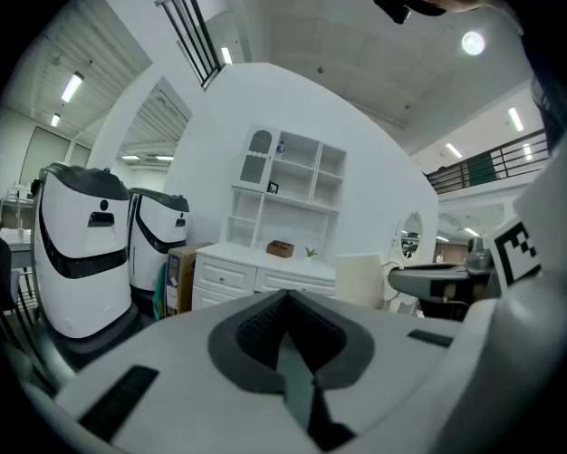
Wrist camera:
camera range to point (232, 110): 1.4 m
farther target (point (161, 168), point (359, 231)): point (161, 168)
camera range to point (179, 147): 1.4 m
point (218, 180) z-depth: 1.4 m
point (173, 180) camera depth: 1.4 m
